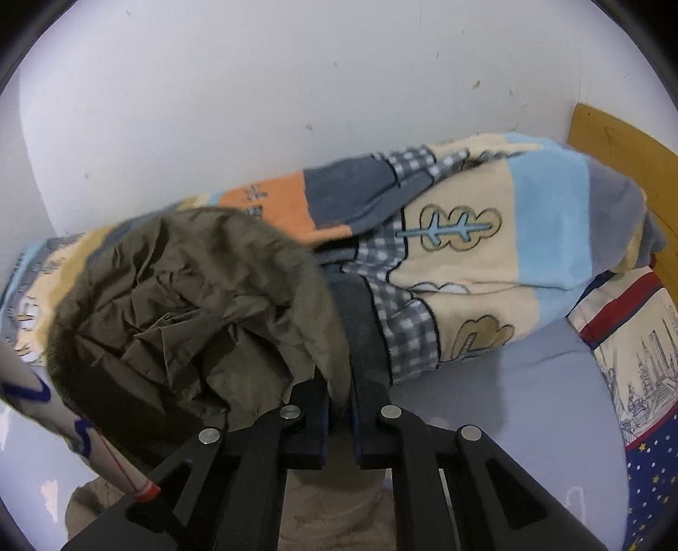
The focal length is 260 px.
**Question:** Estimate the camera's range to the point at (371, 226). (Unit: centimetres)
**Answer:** 29.7 cm

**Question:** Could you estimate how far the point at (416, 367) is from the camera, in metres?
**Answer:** 0.252 m

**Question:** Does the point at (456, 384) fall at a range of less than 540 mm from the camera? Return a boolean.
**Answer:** true

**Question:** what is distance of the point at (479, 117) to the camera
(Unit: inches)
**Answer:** 19.3 in

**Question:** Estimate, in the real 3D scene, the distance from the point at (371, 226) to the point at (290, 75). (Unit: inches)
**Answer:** 17.8 in

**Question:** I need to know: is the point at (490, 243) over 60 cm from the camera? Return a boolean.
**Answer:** false

